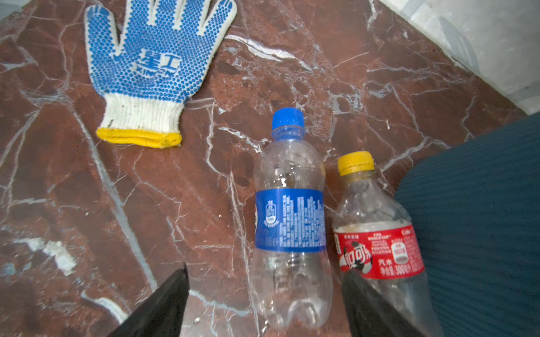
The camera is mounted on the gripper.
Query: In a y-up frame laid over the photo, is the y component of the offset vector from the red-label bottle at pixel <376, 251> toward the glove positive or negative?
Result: positive
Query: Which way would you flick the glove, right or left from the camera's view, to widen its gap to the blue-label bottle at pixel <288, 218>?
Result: left
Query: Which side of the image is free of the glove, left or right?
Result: right
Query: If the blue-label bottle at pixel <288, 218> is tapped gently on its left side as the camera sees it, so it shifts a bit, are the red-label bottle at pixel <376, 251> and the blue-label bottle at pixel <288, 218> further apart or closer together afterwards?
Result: closer together
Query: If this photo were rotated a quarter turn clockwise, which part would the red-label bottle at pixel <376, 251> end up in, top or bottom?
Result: bottom
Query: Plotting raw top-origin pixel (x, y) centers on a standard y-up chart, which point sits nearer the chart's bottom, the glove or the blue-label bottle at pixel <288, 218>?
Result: the glove
